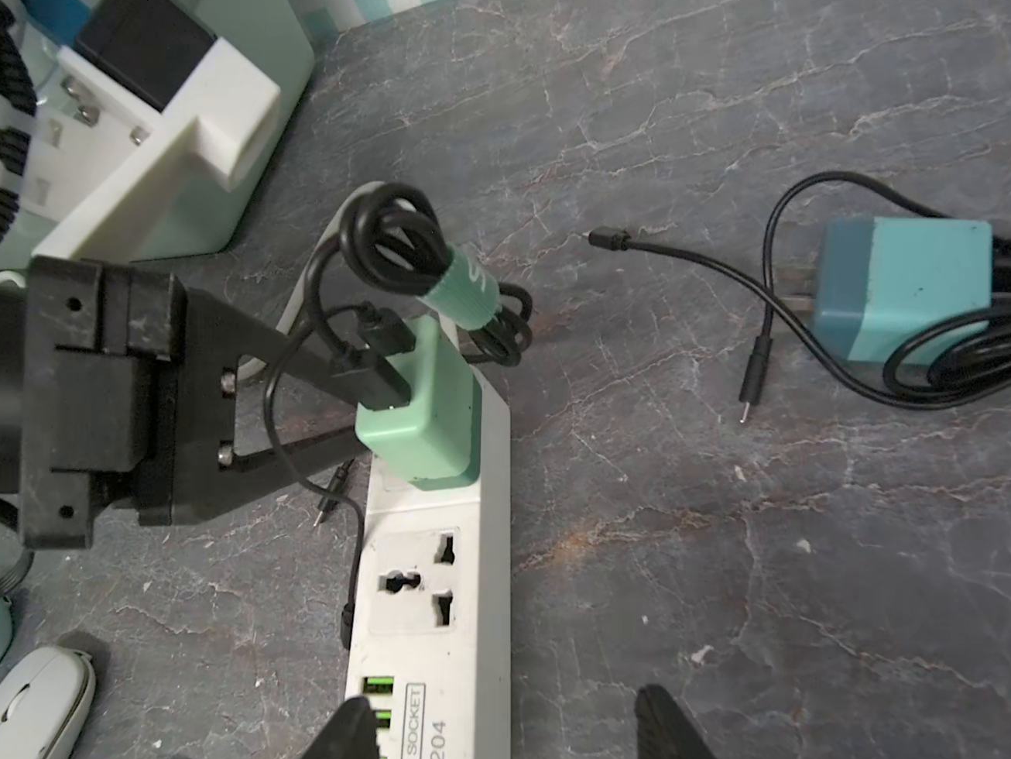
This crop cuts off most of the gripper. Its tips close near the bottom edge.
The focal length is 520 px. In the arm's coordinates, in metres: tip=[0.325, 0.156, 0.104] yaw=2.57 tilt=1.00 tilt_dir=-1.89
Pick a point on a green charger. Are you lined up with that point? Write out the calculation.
Green charger: pixel (421, 430)
Going straight down, the gripper lands at: (604, 743)
Offset right in the image ≈ -0.034 m
Offset up in the image ≈ 0.078 m
Image right, in the arm's axes = (cos(yaw), sin(yaw)) = (cos(2.57), sin(2.57)) = (-0.841, 0.541)
Image up, in the arm's axes = (-sin(yaw), cos(yaw)) = (-0.541, -0.841)
Move = offset right × image right + offset up × image up = -0.034 × (-0.841, 0.541) + 0.078 × (-0.541, -0.841) = (-0.014, -0.084) m
Target = tip + move = (0.325, 0.156) + (-0.014, -0.084) = (0.311, 0.072) m
Distance to move = √((-0.014)² + (-0.084)²) = 0.085 m
Lined up (within 0.02 m)? 0.085 ≥ 0.02, so no
